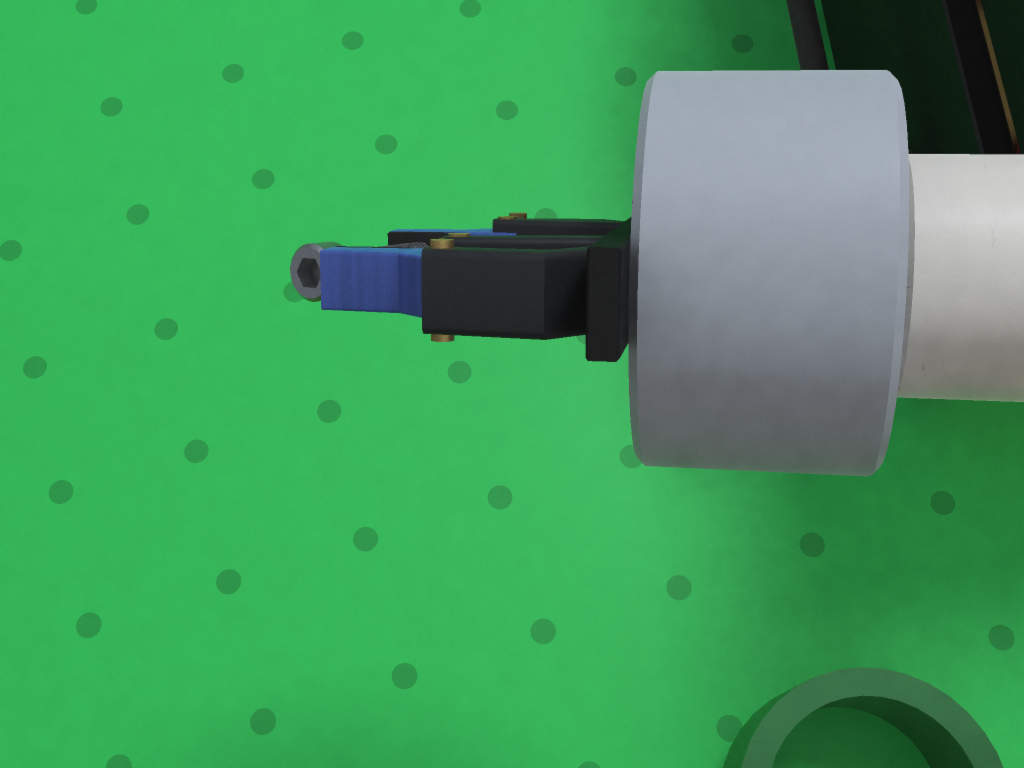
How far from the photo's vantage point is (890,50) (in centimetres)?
51.6

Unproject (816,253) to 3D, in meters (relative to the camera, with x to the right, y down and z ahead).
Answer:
(0.054, -0.023, 0.230)

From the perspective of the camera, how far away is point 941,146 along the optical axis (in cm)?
47.3

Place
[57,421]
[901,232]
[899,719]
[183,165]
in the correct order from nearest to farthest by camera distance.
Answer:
[901,232]
[899,719]
[57,421]
[183,165]

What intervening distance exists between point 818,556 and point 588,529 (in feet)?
0.310

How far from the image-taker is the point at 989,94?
0.445 metres

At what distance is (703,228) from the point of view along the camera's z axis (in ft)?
0.768

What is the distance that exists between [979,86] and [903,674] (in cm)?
21.0

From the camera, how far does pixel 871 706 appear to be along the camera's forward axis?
490 mm

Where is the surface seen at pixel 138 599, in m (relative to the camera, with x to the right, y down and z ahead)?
(-0.152, 0.088, 0.523)

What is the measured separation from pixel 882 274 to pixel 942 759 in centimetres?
31.4

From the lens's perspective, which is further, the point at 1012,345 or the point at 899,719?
the point at 899,719

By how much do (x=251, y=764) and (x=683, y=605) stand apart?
0.182 meters

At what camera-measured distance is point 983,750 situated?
1.494ft

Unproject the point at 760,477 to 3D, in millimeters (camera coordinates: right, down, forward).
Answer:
(104, 39, 537)

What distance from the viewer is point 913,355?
25.0 cm

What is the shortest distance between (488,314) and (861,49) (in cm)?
37.5

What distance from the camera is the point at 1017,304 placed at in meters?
0.241

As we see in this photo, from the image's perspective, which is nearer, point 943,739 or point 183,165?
point 943,739

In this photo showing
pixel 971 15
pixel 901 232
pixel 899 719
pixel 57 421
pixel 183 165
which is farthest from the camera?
pixel 183 165

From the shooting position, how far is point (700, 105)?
0.246 meters

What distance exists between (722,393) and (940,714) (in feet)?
0.891

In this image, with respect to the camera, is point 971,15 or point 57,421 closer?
point 971,15
